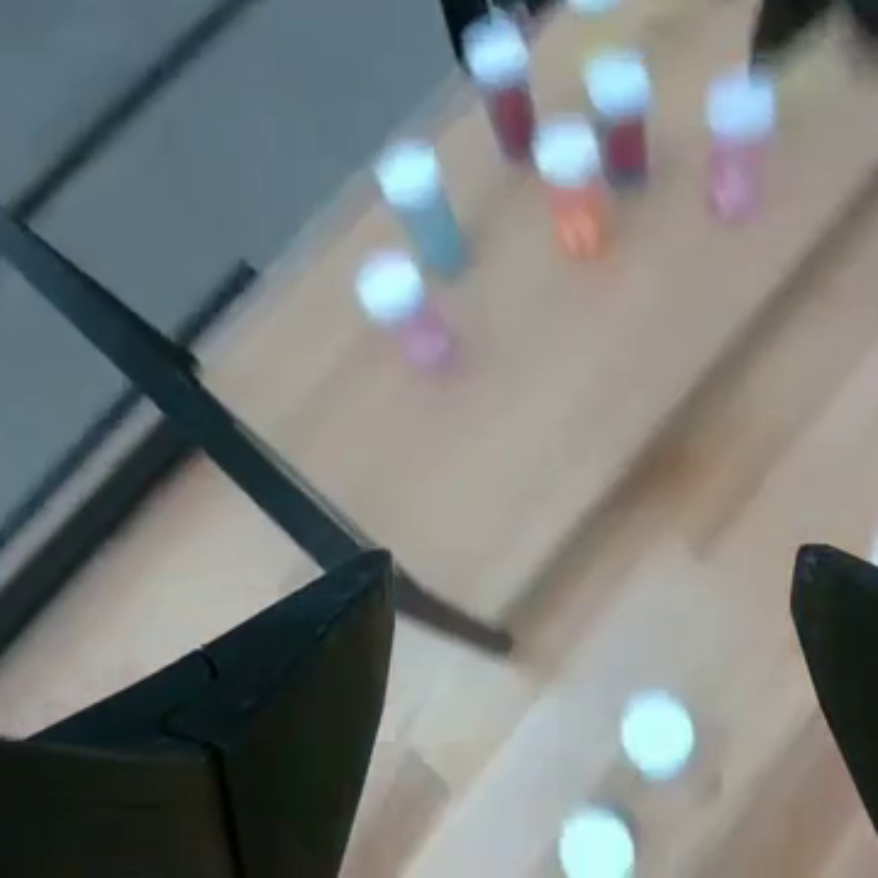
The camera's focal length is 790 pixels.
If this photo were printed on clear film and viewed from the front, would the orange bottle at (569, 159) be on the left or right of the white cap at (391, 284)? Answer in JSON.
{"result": "right"}
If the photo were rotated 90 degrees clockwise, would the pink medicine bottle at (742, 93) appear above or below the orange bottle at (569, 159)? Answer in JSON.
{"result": "below"}
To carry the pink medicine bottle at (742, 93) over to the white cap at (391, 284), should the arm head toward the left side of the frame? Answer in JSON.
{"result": "yes"}
